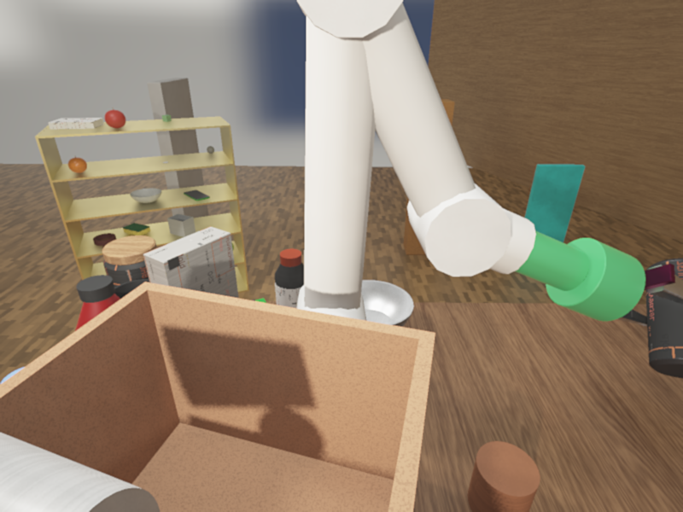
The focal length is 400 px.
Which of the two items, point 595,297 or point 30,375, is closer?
point 30,375

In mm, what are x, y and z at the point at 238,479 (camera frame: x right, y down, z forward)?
(-96, 208, 375)

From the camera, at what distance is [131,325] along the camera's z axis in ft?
1.124

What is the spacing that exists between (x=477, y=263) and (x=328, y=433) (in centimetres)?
20.9

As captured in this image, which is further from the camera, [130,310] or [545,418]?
[545,418]

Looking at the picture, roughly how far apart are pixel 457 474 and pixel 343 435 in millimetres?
119

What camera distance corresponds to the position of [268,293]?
7.502 feet

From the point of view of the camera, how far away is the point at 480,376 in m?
0.500

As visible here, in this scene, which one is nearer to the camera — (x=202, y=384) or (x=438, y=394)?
(x=202, y=384)

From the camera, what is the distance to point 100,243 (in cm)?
196.8

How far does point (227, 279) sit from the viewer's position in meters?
0.492

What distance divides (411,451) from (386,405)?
124 millimetres

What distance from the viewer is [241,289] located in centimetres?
230.9

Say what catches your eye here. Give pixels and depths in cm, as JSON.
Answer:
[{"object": "cylinder", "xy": [503, 480], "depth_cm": 32.7}]

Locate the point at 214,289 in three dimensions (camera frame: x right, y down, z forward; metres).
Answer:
(-0.151, 0.040, 0.478)

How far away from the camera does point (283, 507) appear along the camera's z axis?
35.2 cm

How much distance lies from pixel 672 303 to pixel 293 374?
41.6 centimetres

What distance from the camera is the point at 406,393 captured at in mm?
324
